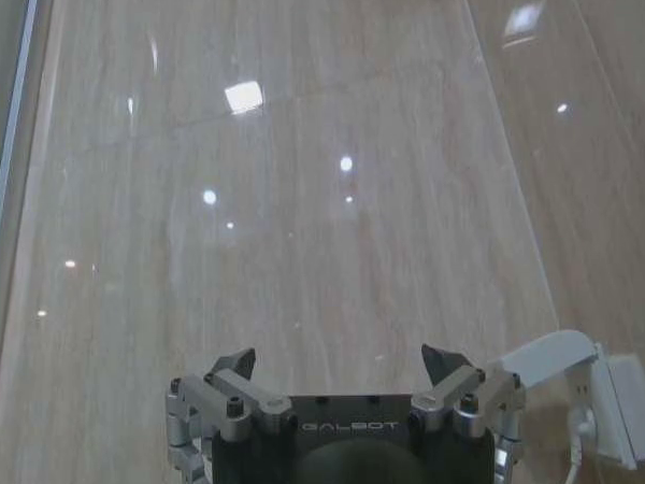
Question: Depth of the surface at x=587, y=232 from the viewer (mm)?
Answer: 496 millimeters

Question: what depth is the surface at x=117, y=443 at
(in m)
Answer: 0.617 meters

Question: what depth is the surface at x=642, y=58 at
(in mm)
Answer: 378 millimeters

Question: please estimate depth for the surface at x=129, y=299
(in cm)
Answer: 71.0 centimeters

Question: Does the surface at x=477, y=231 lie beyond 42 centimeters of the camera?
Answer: yes

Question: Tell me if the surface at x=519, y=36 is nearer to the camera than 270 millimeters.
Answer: no

